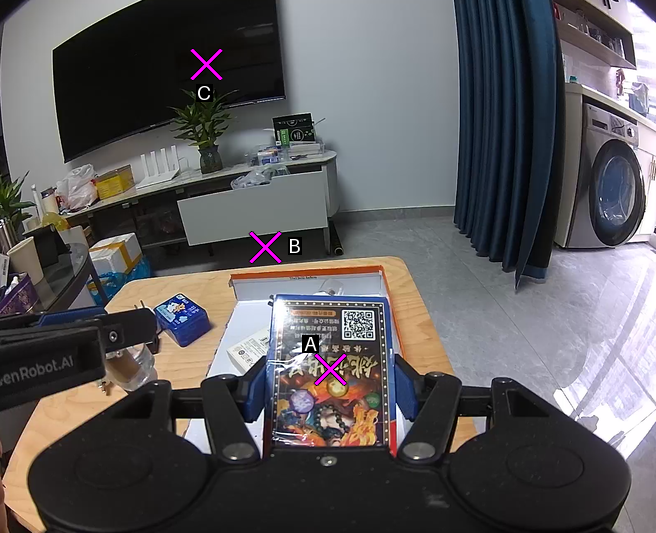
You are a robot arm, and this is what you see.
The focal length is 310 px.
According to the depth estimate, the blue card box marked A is 11.2 cm from the camera.
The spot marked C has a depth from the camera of 120.0 cm.
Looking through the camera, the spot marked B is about 154.7 cm away.
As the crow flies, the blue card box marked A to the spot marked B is 147.6 cm.
